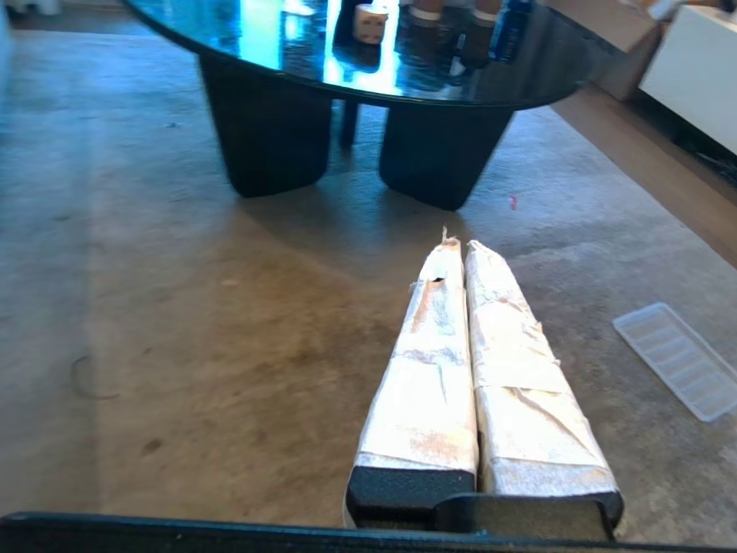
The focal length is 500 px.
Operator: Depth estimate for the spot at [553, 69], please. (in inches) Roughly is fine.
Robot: approx. 36 inches
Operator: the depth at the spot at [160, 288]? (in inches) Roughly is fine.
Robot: approx. 38 inches
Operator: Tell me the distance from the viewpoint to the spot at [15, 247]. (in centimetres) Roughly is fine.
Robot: approx. 99 centimetres
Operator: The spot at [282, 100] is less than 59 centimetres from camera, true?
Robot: no
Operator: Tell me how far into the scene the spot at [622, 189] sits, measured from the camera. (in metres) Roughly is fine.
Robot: approx. 1.48 metres
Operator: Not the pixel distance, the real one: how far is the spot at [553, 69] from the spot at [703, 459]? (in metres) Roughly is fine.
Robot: approx. 0.77 metres
